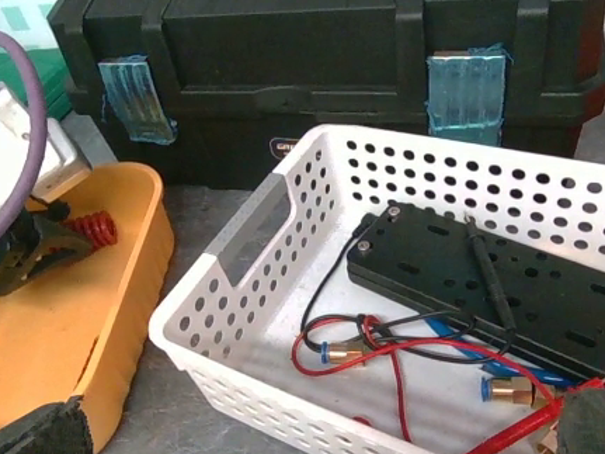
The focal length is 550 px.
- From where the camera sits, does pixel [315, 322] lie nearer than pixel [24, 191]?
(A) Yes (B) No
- B
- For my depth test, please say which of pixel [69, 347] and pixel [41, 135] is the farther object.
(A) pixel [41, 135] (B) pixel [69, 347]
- B
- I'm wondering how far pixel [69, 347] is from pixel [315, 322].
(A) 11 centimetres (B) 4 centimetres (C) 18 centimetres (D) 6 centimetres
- C
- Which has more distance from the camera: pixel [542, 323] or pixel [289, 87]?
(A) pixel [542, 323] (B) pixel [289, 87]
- B
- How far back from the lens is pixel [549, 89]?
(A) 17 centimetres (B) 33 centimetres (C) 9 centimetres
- B
